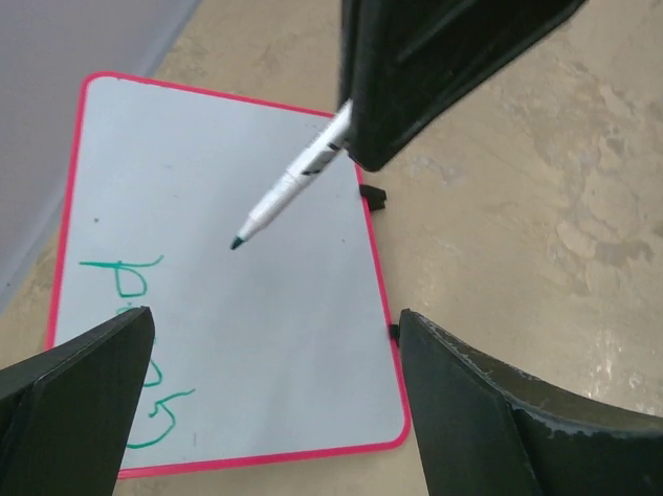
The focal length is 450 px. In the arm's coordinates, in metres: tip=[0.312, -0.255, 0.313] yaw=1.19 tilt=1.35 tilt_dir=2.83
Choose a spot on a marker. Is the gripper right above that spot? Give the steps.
Marker: at (313, 160)
Going straight down, the gripper lands at: (367, 422)
Gap right in the picture ~ 0.017 m (measured in the arm's xy plane; from this camera angle, the point appears left of the landing spot)
Gap up in the picture ~ 0.053 m
Picture right, in the arm's axes = (cos(yaw), sin(yaw)) = (cos(1.19), sin(1.19)) = (0.372, 0.928)
Picture up, in the arm's axes = (-sin(yaw), cos(yaw)) = (-0.928, 0.372)
Move = gap right * picture right + gap up * picture up = 0.017 * (0.372, 0.928) + 0.053 * (-0.928, 0.372) = (-0.043, 0.035) m
Target = tip + move = (0.312, -0.255) + (-0.043, 0.035) = (0.269, -0.220) m
Distance to move = sqrt((-0.043)**2 + 0.035**2) = 0.055 m
Lined up (within 0.02 m)? 0.055 >= 0.02, so no
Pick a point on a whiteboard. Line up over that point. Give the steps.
Whiteboard: at (272, 388)
Going straight down, the gripper lands at: (367, 422)
Gap right in the picture ~ -0.066 m
Gap up in the picture ~ 0.021 m
Picture right, in the arm's axes = (cos(yaw), sin(yaw)) = (cos(1.19), sin(1.19)) = (0.372, 0.928)
Picture up, in the arm's axes = (-sin(yaw), cos(yaw)) = (-0.928, 0.372)
Move = gap right * picture right + gap up * picture up = -0.066 * (0.372, 0.928) + 0.021 * (-0.928, 0.372) = (-0.044, -0.053) m
Target = tip + move = (0.312, -0.255) + (-0.044, -0.053) = (0.268, -0.308) m
Distance to move = sqrt((-0.044)**2 + (-0.053)**2) = 0.069 m
Lined up before the move (within 0.02 m)? 0.069 >= 0.02, so no
